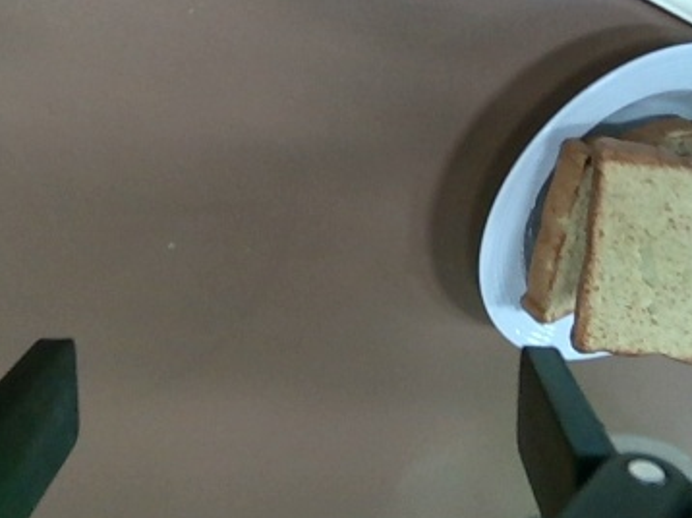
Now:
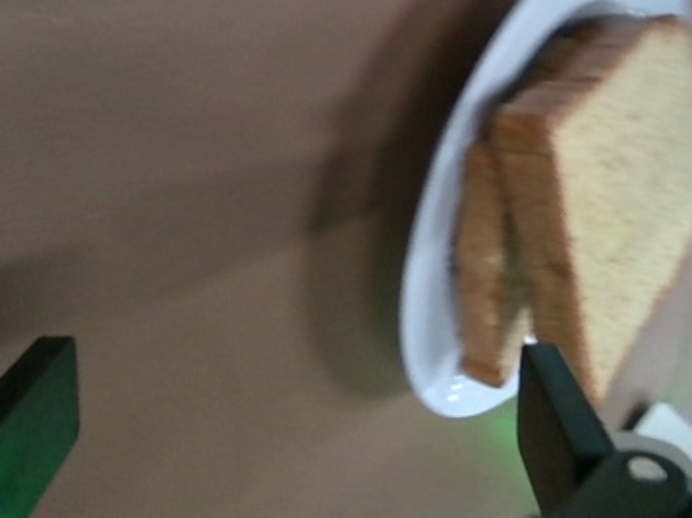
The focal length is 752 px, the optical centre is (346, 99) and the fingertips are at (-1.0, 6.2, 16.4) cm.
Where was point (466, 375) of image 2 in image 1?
[524, 309]
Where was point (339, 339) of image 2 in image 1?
[447, 250]
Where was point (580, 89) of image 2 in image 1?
[662, 160]
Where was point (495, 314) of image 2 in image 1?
[553, 262]
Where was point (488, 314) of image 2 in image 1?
[549, 261]
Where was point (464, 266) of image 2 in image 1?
[544, 222]
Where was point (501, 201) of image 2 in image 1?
[576, 182]
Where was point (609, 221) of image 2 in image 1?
[651, 254]
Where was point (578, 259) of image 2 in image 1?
[602, 249]
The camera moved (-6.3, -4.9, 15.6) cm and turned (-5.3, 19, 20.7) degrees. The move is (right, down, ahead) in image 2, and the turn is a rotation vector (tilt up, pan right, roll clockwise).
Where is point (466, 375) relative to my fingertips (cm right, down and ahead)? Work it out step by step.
Same point in image 1: (524, 309)
Lens distortion: small
With the camera's turn undone = (524, 309) rotated by (5.3, -19, -20.7) degrees = (322, 202)
Shift in y = 202 - 375 = -173 px
Pixels from centre = 202 - 99 = 103 px
Depth = (focal length · move down - pixels from centre · move ahead) / shift = (752 · (-4.9) - 103 · 15.6) / (-173) = (-3684.8 - 1606.8) / (-173) = -5291.6 / (-173) = 30.6 cm
Right of the camera = (x - centre x) · depth / focal length = (466 - 346) · 30.6 / 752 = 4.9 cm
Down from the camera = (y - centre y) · depth / focal length = (375 - 99) · 30.6 / 752 = 11.2 cm
From the fingertips = (right, down, depth) - fingertips = (4.9, 11.2, 30.6) - (-1.0, 6.2, 16.4) = (5.9, 5.0, 14.2) cm
Is that point where the fingertips would close? no
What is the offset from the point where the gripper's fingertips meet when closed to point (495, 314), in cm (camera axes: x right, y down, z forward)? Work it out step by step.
Same point in image 1: (553, 262)
Lens distortion: small
With the camera's turn undone = (553, 262) rotated by (5.3, -19, -20.7) degrees = (332, 151)
Shift in x = 332 - 495 = -163 px
Pixels from centre = 332 - 346 = -14 px
Depth = (focal length · move right - pixels from centre · move ahead) / shift = (752 · (-6.3) - (-14) · 15.6) / (-163) = (-4737.6 - (-218.4)) / (-163) = -4519.2 / (-163) = 27.7 cm
Right of the camera = (x - centre x) · depth / focal length = (495 - 346) · 27.7 / 752 = 5.5 cm
Down from the camera = (y - centre y) · depth / focal length = (314 - 99) · 27.7 / 752 = 7.9 cm
From the fingertips = (right, down, depth) - fingertips = (5.5, 7.9, 27.7) - (-1.0, 6.2, 16.4) = (6.5, 1.7, 11.3) cm
Is that point where the fingertips would close? no
